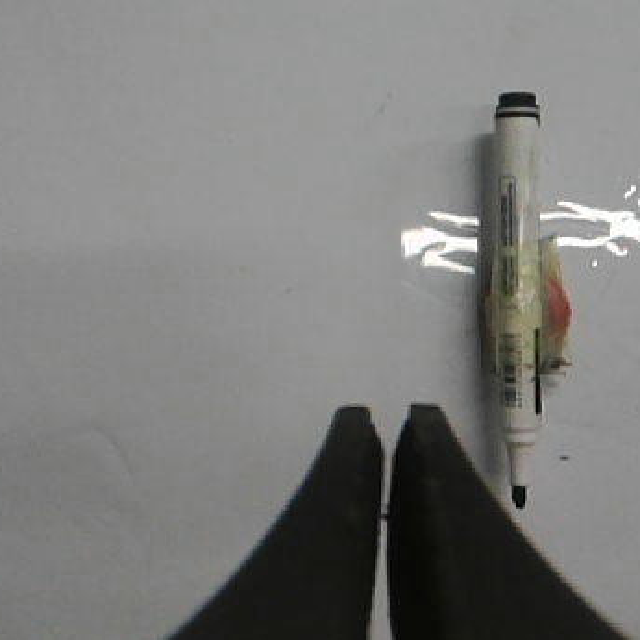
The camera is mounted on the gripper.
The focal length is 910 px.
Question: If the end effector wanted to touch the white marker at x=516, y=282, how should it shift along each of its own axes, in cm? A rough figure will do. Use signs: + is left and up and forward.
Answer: (-4, -5, 17)

